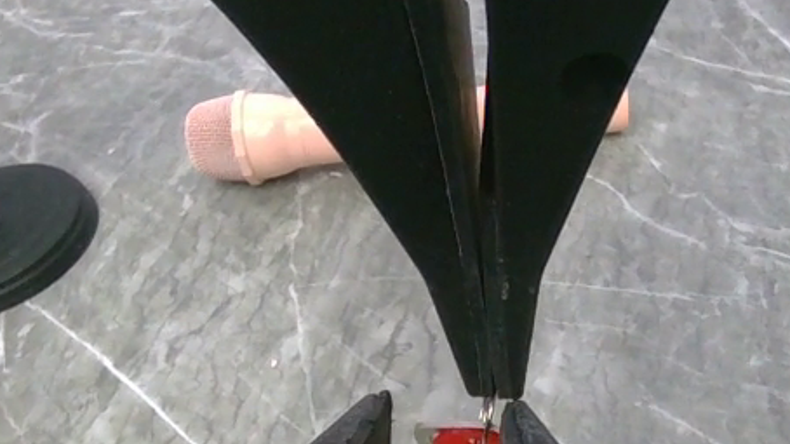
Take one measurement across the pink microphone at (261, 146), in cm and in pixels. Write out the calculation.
Actual size ≈ 4.6 cm
Edge pixels: (246, 91), (270, 178)
Size in the image = √((270 − 246)² + (178 − 91)²) = 90 px
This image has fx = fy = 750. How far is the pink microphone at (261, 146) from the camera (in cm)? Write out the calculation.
Distance from the camera = focal length × actual size ÷ size in the image = 750 × 4.6 ÷ 90 = 38.3 cm
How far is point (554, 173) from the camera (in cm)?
10.0
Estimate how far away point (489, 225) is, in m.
0.111
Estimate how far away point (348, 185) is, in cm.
40.9
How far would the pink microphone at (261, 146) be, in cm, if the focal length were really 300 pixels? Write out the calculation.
Distance from the camera = focal length × actual size ÷ size in the image = 300 × 4.6 ÷ 90 = 15.3 cm
